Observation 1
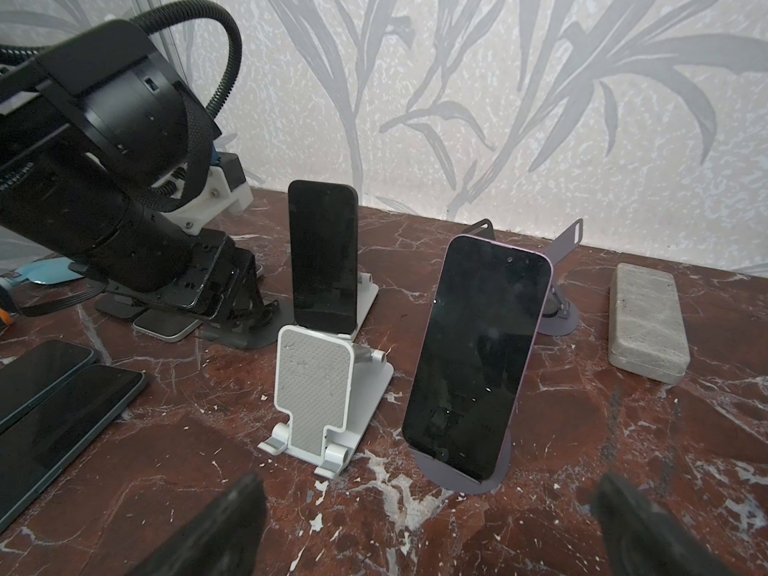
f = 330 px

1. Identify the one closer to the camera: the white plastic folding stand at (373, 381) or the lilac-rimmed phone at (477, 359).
The lilac-rimmed phone.
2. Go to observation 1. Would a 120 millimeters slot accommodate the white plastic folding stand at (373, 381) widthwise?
Yes.
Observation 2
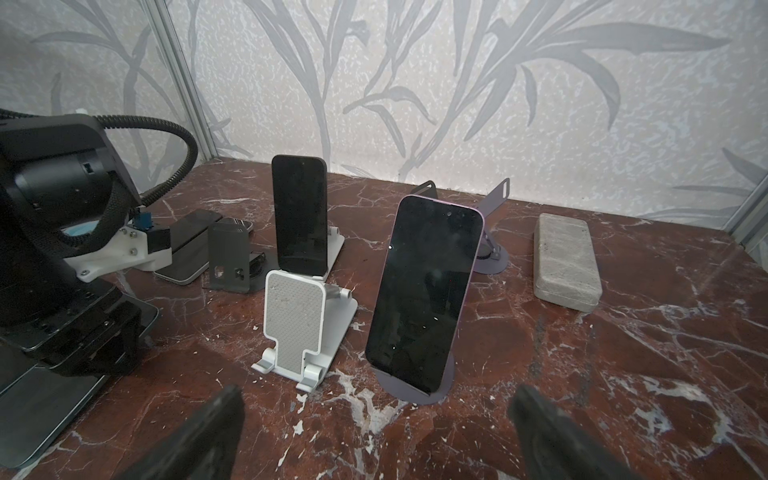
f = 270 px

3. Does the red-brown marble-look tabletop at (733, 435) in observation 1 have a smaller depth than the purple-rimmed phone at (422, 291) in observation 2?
No.
